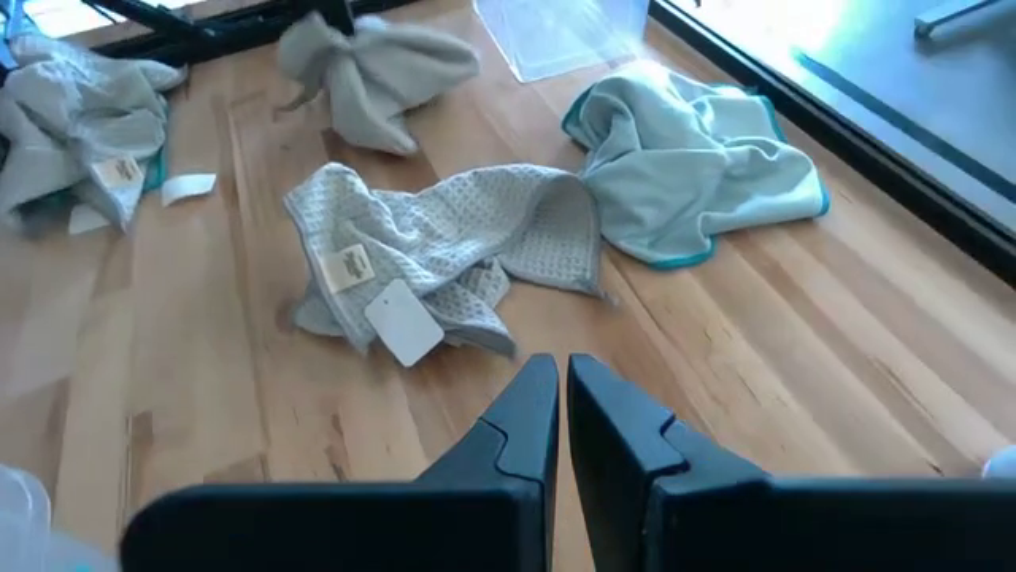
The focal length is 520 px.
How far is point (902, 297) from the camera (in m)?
0.355
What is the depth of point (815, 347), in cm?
33.8
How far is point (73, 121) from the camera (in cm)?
47.7
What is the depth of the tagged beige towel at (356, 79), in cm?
49.1
